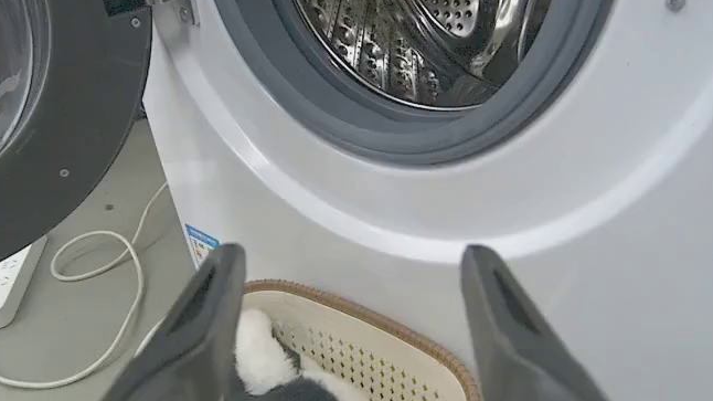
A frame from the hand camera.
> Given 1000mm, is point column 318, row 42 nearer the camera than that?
Yes.
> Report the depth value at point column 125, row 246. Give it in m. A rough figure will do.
0.92m.
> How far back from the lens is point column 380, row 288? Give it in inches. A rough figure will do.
20in.
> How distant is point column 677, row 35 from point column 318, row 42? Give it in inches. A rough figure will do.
13in.
